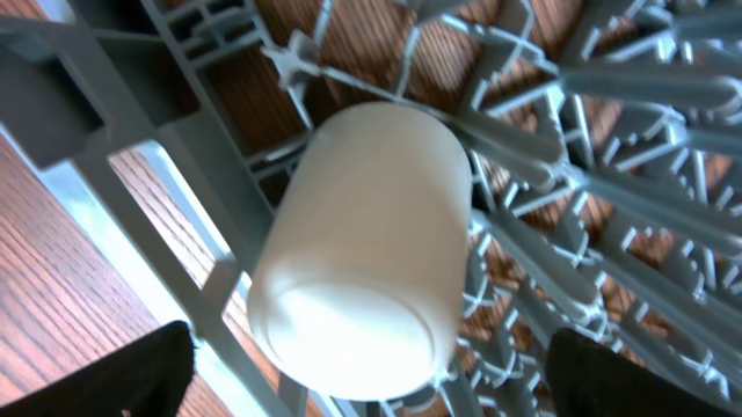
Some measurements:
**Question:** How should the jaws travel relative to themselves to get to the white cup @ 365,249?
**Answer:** 0.001 metres to the left / 0.024 metres up / 0.006 metres forward

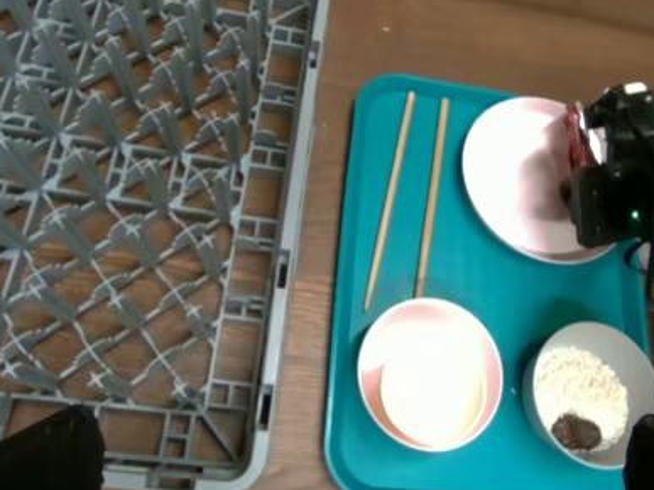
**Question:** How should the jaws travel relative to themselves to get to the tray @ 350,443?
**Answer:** 0.013 metres to the left / 0.274 metres down / 0.262 metres forward

